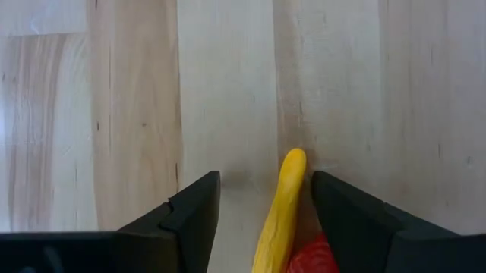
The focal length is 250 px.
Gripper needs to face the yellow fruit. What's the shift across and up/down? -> Right 0.0 centimeters / down 2.6 centimeters.
